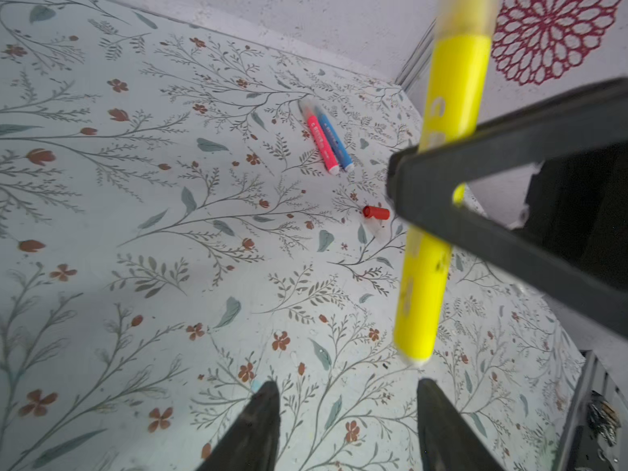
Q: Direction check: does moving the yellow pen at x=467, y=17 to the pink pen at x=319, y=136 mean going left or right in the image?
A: left
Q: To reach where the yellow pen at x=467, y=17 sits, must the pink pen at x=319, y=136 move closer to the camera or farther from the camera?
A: closer
